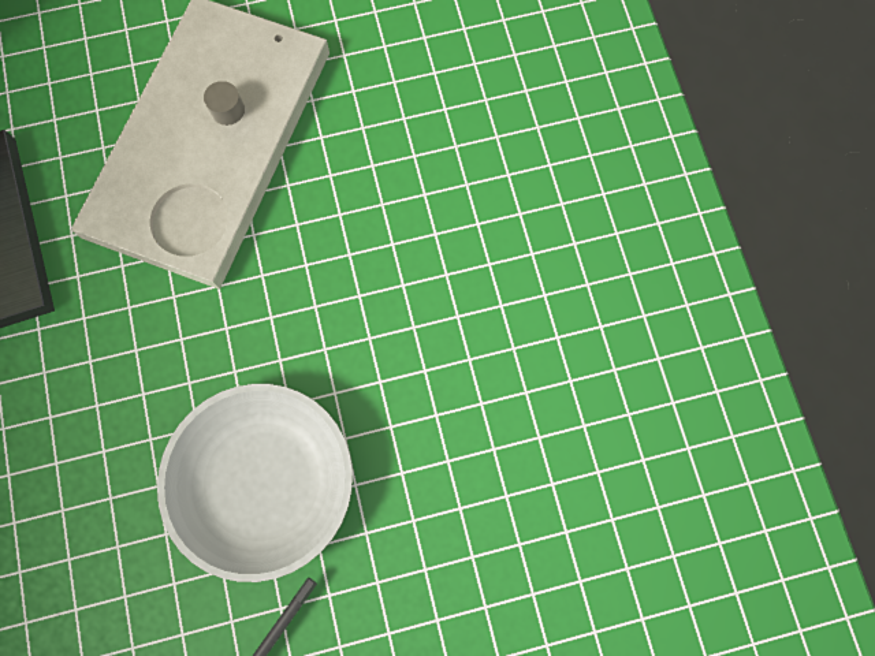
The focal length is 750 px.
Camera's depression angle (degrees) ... 76
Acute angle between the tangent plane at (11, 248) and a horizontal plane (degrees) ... 0
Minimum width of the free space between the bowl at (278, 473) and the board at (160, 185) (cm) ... 5.3
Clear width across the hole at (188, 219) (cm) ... 3.7
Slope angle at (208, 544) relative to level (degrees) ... 46
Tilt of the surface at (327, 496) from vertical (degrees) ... 50
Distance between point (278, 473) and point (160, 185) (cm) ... 14.9
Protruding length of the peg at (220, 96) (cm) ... 1.2
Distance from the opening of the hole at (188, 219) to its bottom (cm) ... 0.4
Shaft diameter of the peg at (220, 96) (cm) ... 1.7
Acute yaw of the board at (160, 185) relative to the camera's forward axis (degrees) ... 20
